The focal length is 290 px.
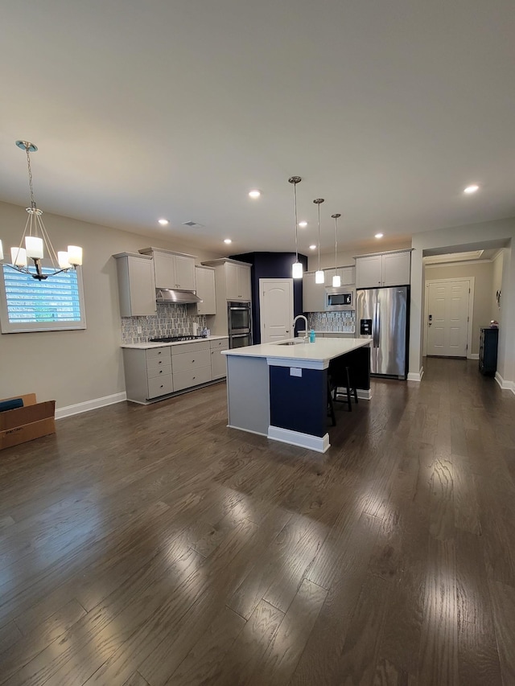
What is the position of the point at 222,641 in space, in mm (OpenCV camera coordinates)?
(-140, 1195, 1150)

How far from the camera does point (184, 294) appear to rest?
5.19 m

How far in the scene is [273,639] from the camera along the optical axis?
3.77 ft

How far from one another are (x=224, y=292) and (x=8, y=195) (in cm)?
340

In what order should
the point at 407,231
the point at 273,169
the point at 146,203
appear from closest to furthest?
the point at 273,169 → the point at 146,203 → the point at 407,231

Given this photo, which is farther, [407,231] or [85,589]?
[407,231]

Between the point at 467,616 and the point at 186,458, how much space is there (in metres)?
2.12

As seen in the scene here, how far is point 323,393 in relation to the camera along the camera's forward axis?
8.72 ft

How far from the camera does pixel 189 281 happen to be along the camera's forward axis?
5258 millimetres

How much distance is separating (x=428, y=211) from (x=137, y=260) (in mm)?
4262

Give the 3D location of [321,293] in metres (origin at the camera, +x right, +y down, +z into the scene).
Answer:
(1.43, -1.11, 6.41)

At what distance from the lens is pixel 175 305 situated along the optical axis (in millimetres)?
5445

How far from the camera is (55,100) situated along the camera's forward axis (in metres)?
1.82

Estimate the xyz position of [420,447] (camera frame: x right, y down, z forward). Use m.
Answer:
(1.55, 1.00, 2.74)

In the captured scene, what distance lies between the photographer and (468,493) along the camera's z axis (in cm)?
205

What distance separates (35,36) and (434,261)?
8.04 m

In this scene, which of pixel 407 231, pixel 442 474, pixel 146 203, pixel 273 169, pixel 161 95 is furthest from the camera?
pixel 407 231

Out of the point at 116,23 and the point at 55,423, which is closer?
the point at 116,23

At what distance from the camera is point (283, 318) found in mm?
6484

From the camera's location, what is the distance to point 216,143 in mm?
2312

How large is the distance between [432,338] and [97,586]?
860cm

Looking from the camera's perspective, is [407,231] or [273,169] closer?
[273,169]

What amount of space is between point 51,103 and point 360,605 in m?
3.29
